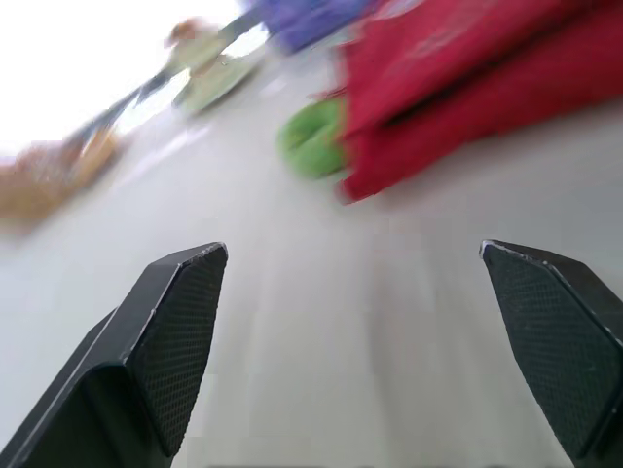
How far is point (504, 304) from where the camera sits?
3.66 inches

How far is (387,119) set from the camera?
0.157 metres

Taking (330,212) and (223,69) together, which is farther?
(223,69)

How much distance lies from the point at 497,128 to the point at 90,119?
0.803m

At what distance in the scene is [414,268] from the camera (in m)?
0.131

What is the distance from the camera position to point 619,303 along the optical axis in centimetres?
6.3

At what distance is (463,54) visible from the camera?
14.6 cm

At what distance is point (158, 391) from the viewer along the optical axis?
2.45 inches

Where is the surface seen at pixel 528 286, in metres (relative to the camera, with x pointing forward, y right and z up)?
(0.079, 0.046, -0.011)

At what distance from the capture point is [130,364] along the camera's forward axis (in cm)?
5.6

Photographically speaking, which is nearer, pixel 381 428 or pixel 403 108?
pixel 381 428

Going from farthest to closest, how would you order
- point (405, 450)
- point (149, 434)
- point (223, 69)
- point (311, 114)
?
point (223, 69) > point (311, 114) > point (405, 450) > point (149, 434)

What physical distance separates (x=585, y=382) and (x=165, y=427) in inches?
2.84

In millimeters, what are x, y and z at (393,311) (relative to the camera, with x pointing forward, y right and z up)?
(125, 27, -26)

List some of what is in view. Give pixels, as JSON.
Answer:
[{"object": "pouch", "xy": [468, 88]}]

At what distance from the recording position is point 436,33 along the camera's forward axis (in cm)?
15.9
